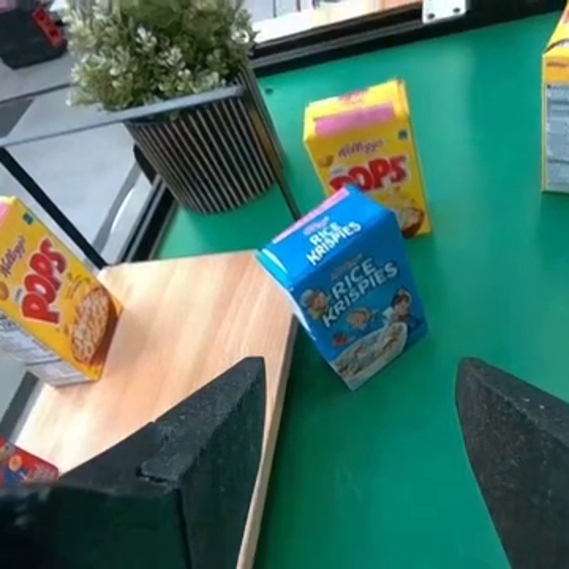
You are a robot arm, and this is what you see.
[request] If a left-to-right scan line sweeps across the photo, does it pass the gripper after or before the potted plant?
[reply] after
[request] Which edge of the image, right or left, is the potted plant closer to than the gripper is?
[reply] left
